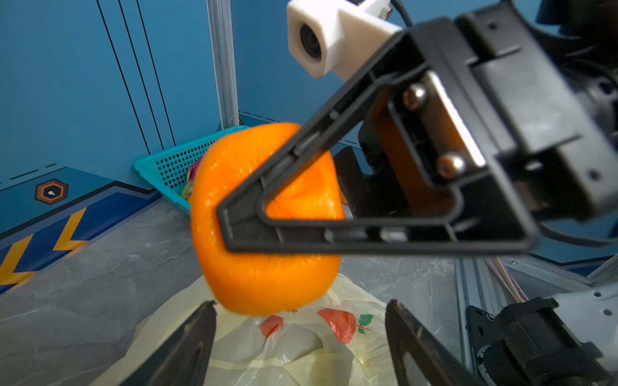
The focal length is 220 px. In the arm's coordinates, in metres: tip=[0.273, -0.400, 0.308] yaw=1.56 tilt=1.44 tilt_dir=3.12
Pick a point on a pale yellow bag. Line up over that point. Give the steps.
Pale yellow bag: at (301, 354)
Spot straight below the gripper: (299, 314)
Gap right in the image: about 0.029 m
Gap up in the image: about 0.095 m (measured in the arm's xy plane; from this camera angle, the point appears below the landing spot)
Image right, in the arm's axes = (cos(yaw), sin(yaw)) = (cos(1.56), sin(1.56)) = (0.011, 1.000)
Image up, in the arm's axes = (-sin(yaw), cos(yaw)) = (-1.000, 0.011)
Move = gap right * image right + gap up * image up = 0.029 * (0.011, 1.000) + 0.095 * (-1.000, 0.011) = (-0.095, 0.030) m
New position = tip + move = (0.273, -0.400) + (-0.095, 0.030) = (0.178, -0.370) m
Length of the move = sqrt((-0.095)^2 + 0.030^2) = 0.100 m
Lined up before the move (within 0.02 m)? 0.100 >= 0.02, so no
